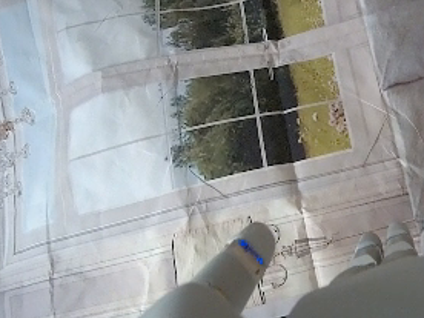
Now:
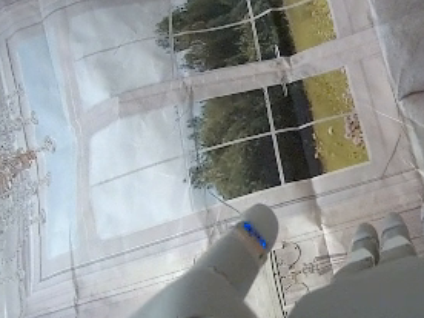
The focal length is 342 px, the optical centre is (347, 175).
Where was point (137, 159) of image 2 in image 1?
[118, 134]
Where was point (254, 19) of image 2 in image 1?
[243, 1]
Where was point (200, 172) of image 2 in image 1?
[182, 151]
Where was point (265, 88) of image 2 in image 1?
[251, 71]
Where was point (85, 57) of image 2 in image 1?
[67, 29]
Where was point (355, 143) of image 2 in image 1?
[338, 130]
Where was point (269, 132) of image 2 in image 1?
[254, 115]
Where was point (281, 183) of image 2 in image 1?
[263, 166]
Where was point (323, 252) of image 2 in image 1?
[302, 236]
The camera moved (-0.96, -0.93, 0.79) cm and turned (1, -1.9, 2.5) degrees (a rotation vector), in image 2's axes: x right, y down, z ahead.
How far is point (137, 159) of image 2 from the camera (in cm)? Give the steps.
Match in image 1: (118, 134)
Lens distortion: small
Corrected for the turn = (118, 134) rotated by (-1, 1.9, -2.5) degrees = (133, 150)
Shift in y = 150 − 159 = -9 px, too small to triangulate
Estimated depth ≈ 49.7 cm
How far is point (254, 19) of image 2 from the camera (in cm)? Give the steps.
Match in image 1: (243, 1)
Lens distortion: small, but non-square pixels can throw off triangulation
Estimated depth ≈ 54.9 cm
